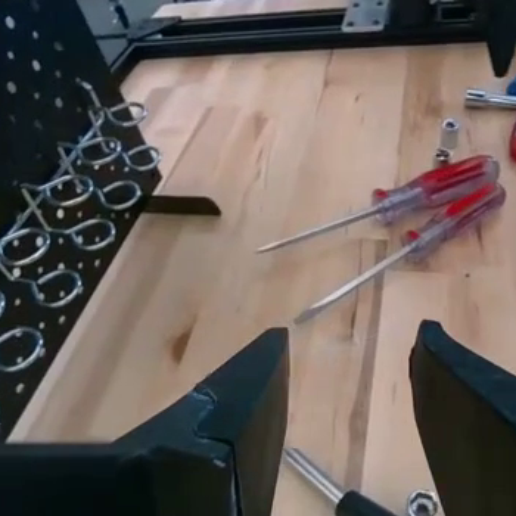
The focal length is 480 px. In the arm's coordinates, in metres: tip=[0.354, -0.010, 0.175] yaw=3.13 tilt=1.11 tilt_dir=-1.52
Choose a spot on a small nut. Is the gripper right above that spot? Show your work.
Small nut: pixel (420, 500)
Where the gripper would land: below the image
Error right in the image ≈ 0.025 m
Error up in the image ≈ 0.018 m
Image right, in the arm's axes = (cos(yaw), sin(yaw)) = (cos(3.13), sin(3.13)) = (-1.000, 0.012)
Image up, in the arm's axes = (-sin(yaw), cos(yaw)) = (-0.012, -1.000)
Move = error right × image right + error up × image up = 0.025 × (-1.000, 0.012) + 0.018 × (-0.012, -1.000) = (-0.025, -0.018) m
Target = tip + move = (0.354, -0.010) + (-0.025, -0.018) = (0.329, -0.028) m
Length of the move = √((-0.025)² + (-0.018)²) = 0.031 m
Lined up (within 0.02 m)? 0.031 ≥ 0.02, so no
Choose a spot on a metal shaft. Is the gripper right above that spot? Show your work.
Metal shaft: pixel (366, 213)
Where the gripper would land: below the image
Error right in the image ≈ 0.015 m
Error up in the image ≈ 0.237 m
Image right, in the arm's axes = (cos(yaw), sin(yaw)) = (cos(3.13), sin(3.13)) = (-1.000, 0.012)
Image up, in the arm's axes = (-sin(yaw), cos(yaw)) = (-0.012, -1.000)
Move = error right × image right + error up × image up = 0.015 × (-1.000, 0.012) + 0.237 × (-0.012, -1.000) = (-0.018, -0.237) m
Target = tip + move = (0.354, -0.010) + (-0.018, -0.237) = (0.336, -0.247) m
Length of the move = √((-0.018)² + (-0.237)²) = 0.238 m
Lined up (within 0.02 m)? 0.238 ≥ 0.02, so no
